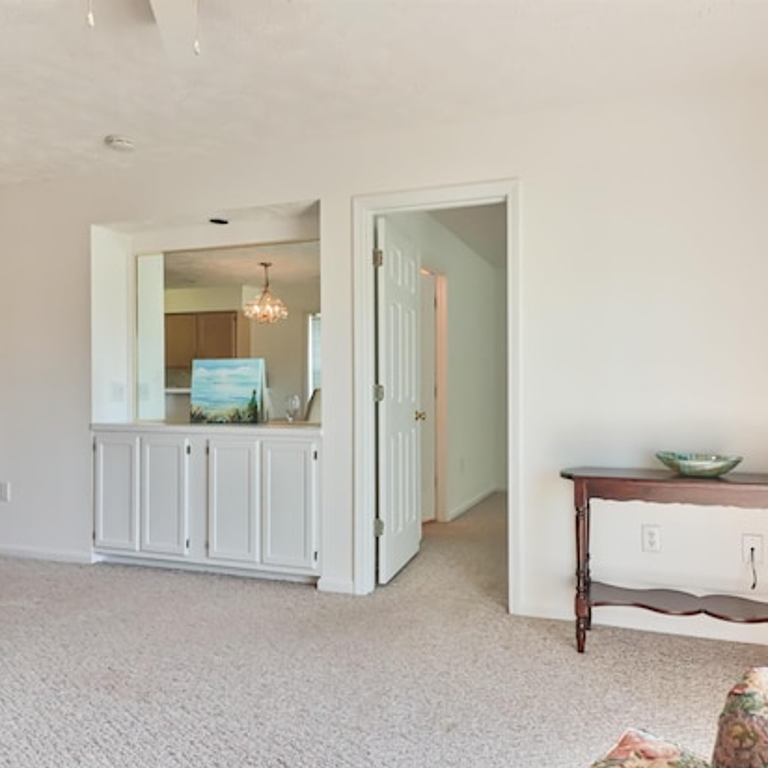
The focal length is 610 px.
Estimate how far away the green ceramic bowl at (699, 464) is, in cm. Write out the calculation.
Opposite edges: (655, 456), (742, 461)
Physical size ≈ 34.4 cm
Apparent size = √((742 - 655)² + (461 - 456)²) = 87 px
Depth = focal length · physical size / apparent size = 610 · 34.4 / 87 = 241.2 cm
